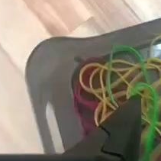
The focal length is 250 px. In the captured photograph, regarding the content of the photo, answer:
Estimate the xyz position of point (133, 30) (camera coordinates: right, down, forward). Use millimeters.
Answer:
(52, -50, 242)

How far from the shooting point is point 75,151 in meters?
0.06

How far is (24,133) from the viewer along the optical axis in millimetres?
258

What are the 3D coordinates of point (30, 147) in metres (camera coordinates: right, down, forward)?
(-0.046, 0.063, 0.257)

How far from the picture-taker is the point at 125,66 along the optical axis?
23.8 centimetres

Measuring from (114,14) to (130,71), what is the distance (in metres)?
0.06

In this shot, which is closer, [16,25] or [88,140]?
[88,140]

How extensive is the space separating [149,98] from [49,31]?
0.12 m

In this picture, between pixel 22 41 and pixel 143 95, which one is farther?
pixel 22 41

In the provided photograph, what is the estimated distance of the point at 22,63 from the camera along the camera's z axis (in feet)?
0.85

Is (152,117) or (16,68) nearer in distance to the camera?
(152,117)

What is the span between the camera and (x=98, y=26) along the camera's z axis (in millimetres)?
249

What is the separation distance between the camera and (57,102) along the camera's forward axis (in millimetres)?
254

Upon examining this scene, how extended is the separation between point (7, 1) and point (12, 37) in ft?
0.12

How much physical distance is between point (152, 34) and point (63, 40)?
0.09 m

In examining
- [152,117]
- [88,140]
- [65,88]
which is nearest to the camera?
[88,140]

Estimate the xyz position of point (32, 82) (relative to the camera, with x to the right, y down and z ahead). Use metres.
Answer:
(-0.045, 0.002, 0.258)

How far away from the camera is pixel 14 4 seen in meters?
0.26

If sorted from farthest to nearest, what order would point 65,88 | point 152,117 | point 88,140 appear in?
point 65,88, point 152,117, point 88,140

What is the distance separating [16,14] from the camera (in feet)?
0.86

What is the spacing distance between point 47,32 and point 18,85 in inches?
2.29

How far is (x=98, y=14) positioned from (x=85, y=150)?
20.5 cm

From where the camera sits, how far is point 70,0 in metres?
0.25
